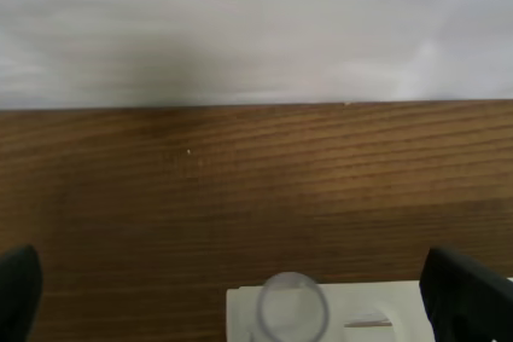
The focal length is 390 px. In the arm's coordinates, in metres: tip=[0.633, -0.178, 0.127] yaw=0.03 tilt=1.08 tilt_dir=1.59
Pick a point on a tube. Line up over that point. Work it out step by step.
Tube: at (287, 303)
Going straight down, the gripper lands at: (227, 340)
Offset right in the image ≈ 0.032 m
Offset up in the image ≈ 0.018 m
Image right, in the arm's axes = (cos(yaw), sin(yaw)) = (cos(0.03), sin(0.03)) = (1.000, 0.030)
Image up, in the arm's axes = (-sin(yaw), cos(yaw)) = (-0.030, 1.000)
Move = offset right · image right + offset up · image up = 0.032 · (1.000, 0.030) + 0.018 · (-0.030, 1.000) = (0.031, 0.019) m
Goal = tip + move = (0.633, -0.178) + (0.031, 0.019) = (0.664, -0.159) m
Length of the move = √(0.031² + 0.019²) = 0.036 m
Already lined up (within 0.02 m)? 0.036 ≥ 0.02, so no
